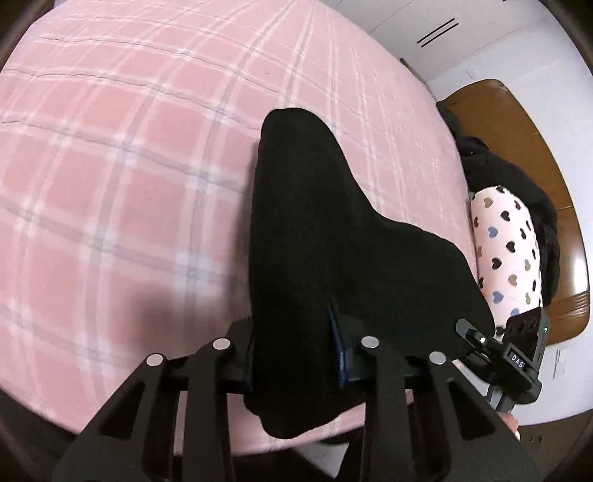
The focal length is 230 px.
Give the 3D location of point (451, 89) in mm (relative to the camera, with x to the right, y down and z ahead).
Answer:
(1512, -1503, 1437)

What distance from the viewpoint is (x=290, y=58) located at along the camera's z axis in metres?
0.286

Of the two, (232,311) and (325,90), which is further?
(325,90)

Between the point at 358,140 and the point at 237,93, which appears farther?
the point at 358,140

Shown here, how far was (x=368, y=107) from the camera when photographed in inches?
15.51

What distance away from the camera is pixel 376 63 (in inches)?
22.80

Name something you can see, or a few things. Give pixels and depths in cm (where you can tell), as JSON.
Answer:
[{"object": "brown wooden headboard", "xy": [537, 155]}, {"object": "pink plaid bed", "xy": [111, 166], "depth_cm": 12.3}, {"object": "pink heart-print pillow", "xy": [508, 251]}, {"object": "folded black pants", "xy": [326, 238]}]

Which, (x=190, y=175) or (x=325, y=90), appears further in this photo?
(x=325, y=90)

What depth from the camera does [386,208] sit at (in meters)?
0.326

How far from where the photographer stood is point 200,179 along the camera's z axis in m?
0.165

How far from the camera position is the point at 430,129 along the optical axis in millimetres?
674

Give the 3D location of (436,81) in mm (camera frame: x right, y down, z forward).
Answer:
(1470, -1686, 1577)

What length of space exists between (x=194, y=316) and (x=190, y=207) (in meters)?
0.078

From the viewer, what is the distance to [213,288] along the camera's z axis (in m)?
0.153

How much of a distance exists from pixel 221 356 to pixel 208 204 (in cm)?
12.4

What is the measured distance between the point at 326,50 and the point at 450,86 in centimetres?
210.7

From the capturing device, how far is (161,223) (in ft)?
0.460

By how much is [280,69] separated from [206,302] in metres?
0.318
